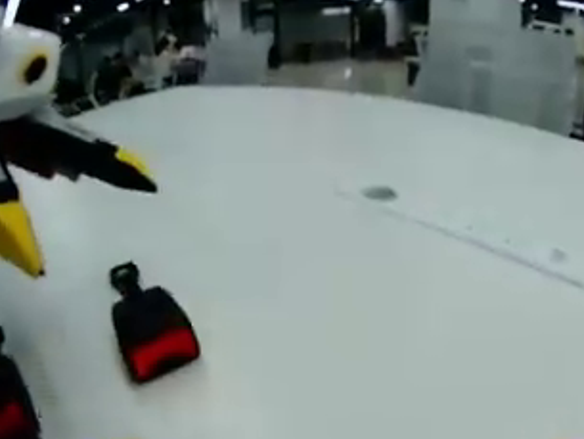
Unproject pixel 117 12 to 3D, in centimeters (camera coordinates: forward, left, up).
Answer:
(527.6, 271.9, 326.6)

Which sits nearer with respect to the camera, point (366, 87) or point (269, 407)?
point (269, 407)

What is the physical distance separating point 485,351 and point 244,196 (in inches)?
13.31

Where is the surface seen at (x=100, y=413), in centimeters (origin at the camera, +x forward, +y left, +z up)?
(21.1, 12.3, -11.5)

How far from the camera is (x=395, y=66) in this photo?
211.61 inches

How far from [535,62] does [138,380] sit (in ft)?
3.99

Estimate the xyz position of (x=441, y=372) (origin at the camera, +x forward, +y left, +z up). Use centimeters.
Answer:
(22.2, -9.1, -9.3)

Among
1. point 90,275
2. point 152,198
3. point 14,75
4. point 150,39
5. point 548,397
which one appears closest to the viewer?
point 548,397

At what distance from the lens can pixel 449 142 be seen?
66.2 centimetres

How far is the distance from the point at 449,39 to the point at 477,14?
377.9cm

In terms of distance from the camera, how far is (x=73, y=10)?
4.96 meters

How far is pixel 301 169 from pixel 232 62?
49.51 inches

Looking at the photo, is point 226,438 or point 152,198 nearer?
point 226,438

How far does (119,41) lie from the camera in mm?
5444

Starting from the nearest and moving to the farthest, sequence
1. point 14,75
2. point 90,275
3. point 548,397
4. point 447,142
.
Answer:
point 548,397, point 14,75, point 90,275, point 447,142

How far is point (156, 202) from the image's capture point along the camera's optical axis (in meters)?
0.51

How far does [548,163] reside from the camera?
56.7cm

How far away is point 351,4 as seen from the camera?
17.924ft

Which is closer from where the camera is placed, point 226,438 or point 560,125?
point 226,438

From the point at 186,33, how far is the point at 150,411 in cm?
652.0

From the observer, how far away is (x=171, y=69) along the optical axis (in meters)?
5.42

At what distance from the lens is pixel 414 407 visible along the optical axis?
201mm

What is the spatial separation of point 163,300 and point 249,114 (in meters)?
0.77
